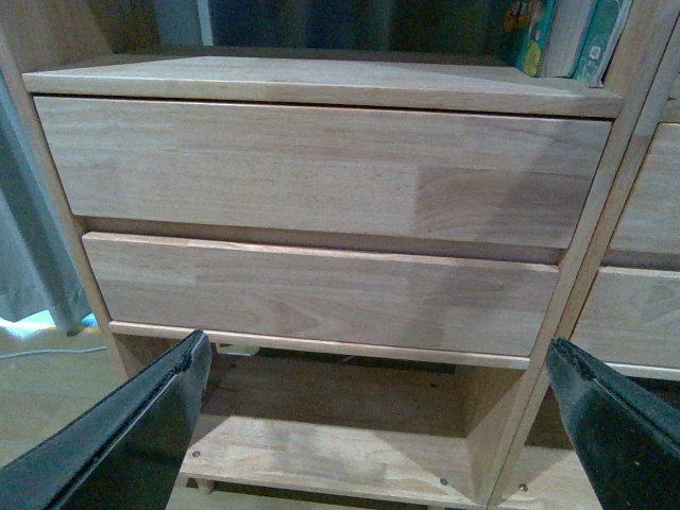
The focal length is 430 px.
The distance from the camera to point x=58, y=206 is 48 centimetres.
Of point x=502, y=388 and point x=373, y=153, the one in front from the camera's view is point x=373, y=153.
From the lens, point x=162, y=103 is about 40 centimetres away.
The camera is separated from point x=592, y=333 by 49 centimetres.
